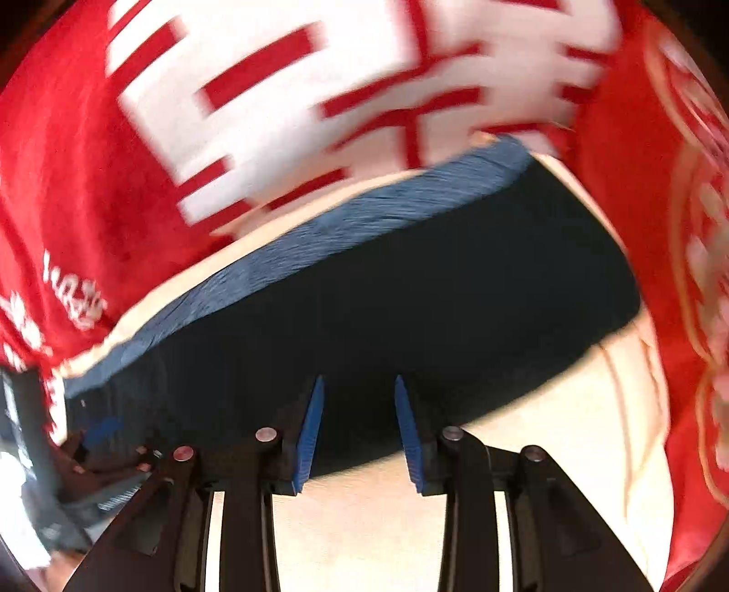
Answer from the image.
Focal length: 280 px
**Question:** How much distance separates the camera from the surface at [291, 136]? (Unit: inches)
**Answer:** Somewhere near 5.7 in.

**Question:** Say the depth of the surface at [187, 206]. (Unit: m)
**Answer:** The surface at [187, 206] sits about 0.175 m away.

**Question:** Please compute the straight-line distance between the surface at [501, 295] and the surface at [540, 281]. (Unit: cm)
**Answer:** Around 2.5 cm, point to point.

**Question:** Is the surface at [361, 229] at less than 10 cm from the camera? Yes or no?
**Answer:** no

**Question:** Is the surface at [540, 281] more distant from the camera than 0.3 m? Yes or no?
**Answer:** no

